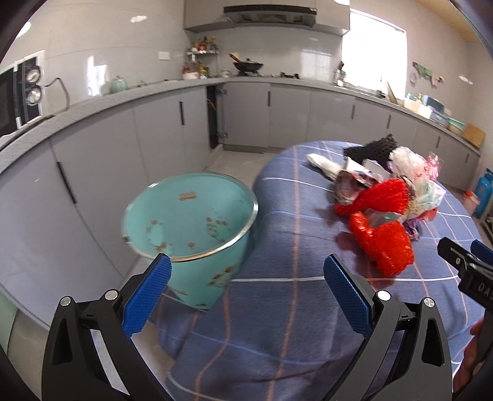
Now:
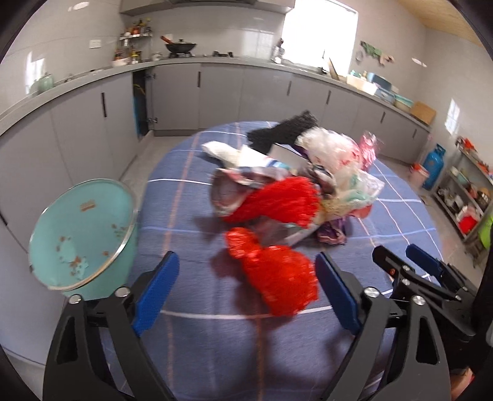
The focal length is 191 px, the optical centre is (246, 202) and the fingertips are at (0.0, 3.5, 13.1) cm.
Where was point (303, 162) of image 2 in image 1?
[388, 173]
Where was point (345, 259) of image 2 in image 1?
[419, 251]
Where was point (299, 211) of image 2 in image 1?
[398, 202]
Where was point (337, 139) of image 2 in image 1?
[414, 157]
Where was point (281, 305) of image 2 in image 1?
[393, 268]
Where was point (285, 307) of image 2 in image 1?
[395, 271]
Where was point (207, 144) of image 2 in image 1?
[310, 155]
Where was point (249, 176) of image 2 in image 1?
[363, 177]
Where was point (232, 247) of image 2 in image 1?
[358, 224]
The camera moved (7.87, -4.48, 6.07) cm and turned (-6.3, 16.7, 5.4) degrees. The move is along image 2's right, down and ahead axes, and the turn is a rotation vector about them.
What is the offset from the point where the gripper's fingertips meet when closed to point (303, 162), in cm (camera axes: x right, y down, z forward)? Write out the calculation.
In image 1: (388, 173)
Lens distortion: too large to triangulate
Depth by eye: about 27.9 cm
Right of the camera: about 8.8 cm
Down from the camera: about -6.3 cm
Offset = (right, down, depth) - fingertips = (8.8, -6.3, 27.9) - (0.0, 3.5, 13.1) = (8.8, -9.8, 14.8) cm
Is that point where the fingertips would close? no
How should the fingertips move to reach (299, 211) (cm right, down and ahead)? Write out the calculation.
In image 1: (398, 202)
Lens distortion: too large to triangulate
Depth by eye: about 15.5 cm
Right of the camera = (x - centre x) * depth / focal length = (299 - 246) * 15.5 / 191 = 4.3 cm
Down from the camera = (y - centre y) * depth / focal length = (211 - 202) * 15.5 / 191 = 0.7 cm
Offset = (right, down, depth) - fingertips = (4.3, 0.7, 15.5) - (0.0, 3.5, 13.1) = (4.3, -2.8, 2.4) cm
Is that point where the fingertips would close? no
